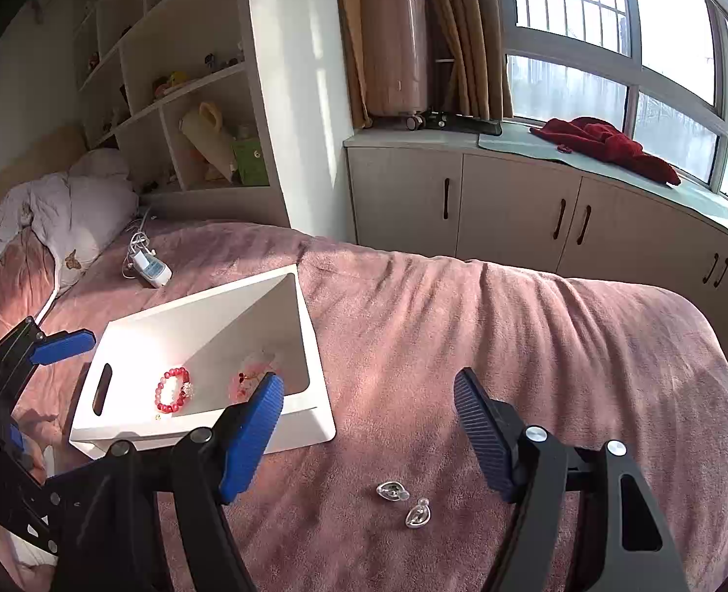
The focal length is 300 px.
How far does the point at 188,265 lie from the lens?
1.771 ft

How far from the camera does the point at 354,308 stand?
0.401m

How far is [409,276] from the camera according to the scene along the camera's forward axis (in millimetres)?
433

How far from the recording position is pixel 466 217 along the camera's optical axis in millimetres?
855

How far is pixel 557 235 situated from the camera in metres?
0.757

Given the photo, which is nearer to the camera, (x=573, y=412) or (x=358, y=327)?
(x=573, y=412)

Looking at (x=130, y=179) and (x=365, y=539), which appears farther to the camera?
(x=130, y=179)

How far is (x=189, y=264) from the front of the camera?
0.539m

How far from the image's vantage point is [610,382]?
24.0cm

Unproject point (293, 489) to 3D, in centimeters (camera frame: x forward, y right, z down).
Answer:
(23.2, -6.7, 18.0)

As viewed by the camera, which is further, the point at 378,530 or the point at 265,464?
the point at 265,464

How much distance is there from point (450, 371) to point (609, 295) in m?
0.297

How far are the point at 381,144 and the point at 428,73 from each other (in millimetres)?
401

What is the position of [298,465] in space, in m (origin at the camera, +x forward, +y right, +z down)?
(0.254, -0.064, 0.164)

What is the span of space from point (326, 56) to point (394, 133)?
0.348 metres

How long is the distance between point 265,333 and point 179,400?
149mm

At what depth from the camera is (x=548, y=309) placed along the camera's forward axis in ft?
1.132
